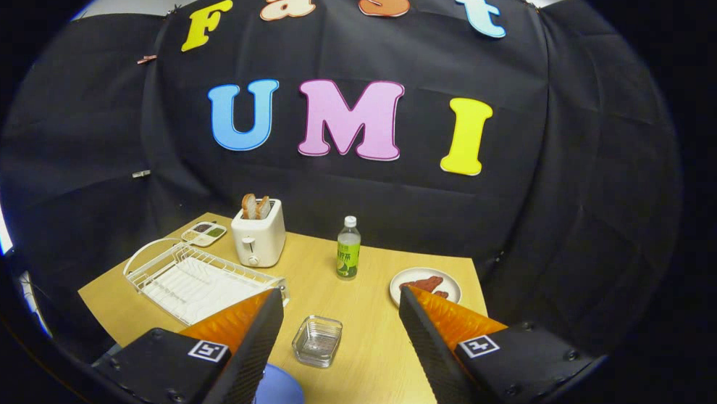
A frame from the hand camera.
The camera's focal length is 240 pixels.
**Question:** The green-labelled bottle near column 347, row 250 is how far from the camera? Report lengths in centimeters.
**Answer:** 59.4 centimetres

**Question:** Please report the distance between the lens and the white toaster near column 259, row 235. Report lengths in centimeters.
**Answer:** 60.1 centimetres

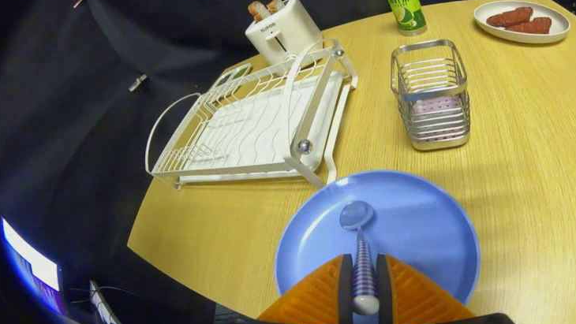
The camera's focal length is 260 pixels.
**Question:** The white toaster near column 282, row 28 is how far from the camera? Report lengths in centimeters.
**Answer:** 47.2 centimetres

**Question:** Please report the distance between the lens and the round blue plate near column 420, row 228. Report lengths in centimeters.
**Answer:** 21.3 centimetres

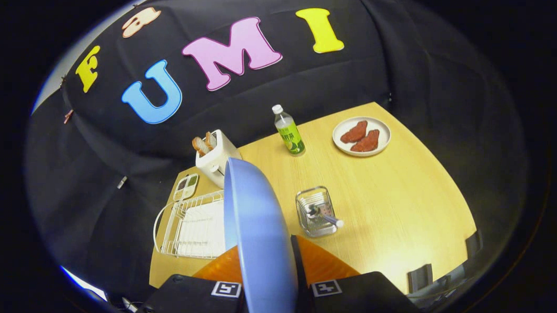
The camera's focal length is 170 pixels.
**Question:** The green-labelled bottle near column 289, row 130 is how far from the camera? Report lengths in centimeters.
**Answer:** 52.6 centimetres

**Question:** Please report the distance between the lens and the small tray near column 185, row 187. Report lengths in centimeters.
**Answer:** 74.6 centimetres

